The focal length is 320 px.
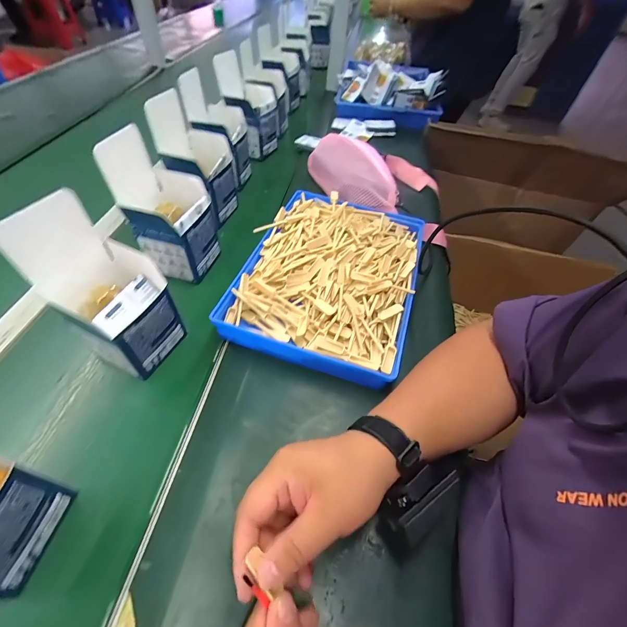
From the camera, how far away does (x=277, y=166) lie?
74.7cm

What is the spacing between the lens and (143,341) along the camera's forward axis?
13.97 inches

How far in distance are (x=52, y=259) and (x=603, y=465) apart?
0.47 meters

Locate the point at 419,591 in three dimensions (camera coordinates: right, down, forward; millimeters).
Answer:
(94, 245, 283)

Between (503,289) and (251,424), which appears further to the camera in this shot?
(503,289)

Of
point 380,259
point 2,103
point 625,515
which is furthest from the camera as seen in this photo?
point 2,103

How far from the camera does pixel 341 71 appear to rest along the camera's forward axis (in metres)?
0.94

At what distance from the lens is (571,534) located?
0.663 feet

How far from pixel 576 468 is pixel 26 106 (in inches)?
50.99

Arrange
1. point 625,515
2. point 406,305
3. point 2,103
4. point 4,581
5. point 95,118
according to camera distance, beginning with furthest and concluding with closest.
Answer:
point 95,118 > point 2,103 > point 406,305 > point 4,581 > point 625,515

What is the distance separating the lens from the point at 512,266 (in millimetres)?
917

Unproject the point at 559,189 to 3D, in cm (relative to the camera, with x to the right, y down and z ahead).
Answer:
(70.8, -35.7, 92.5)

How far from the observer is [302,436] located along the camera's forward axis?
351mm

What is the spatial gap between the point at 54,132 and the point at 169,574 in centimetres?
113.3

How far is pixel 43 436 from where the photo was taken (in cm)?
34.2

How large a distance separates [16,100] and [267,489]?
1.16m

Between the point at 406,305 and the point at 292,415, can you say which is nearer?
the point at 292,415

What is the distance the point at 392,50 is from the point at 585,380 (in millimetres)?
1439

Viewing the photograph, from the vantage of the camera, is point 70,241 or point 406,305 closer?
point 70,241

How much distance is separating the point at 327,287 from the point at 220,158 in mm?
311

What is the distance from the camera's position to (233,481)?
32.1 centimetres

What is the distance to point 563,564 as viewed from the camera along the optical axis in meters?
0.20

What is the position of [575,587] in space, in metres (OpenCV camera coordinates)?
(0.151, 0.159, 0.186)
